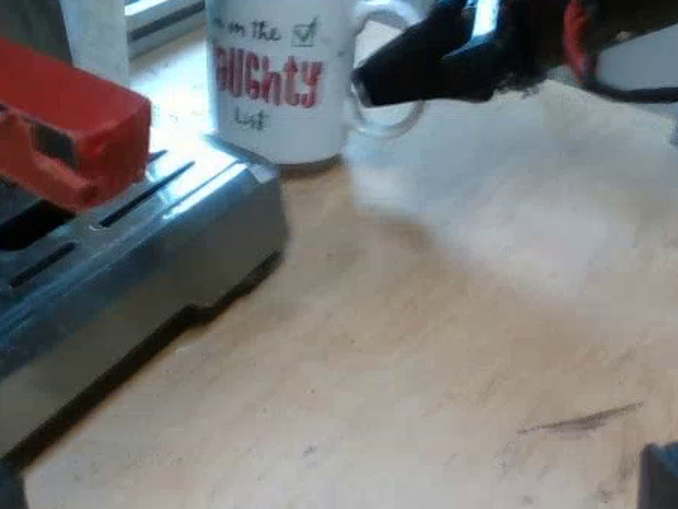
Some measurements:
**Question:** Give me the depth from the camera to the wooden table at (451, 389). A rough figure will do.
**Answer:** 39 cm

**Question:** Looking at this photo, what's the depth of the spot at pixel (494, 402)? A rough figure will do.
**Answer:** 39 cm

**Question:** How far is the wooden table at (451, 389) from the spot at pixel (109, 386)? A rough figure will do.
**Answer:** 15 cm

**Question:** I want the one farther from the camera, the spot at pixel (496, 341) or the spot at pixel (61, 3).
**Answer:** The spot at pixel (61, 3)

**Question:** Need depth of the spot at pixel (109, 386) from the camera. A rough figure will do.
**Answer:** 37 cm

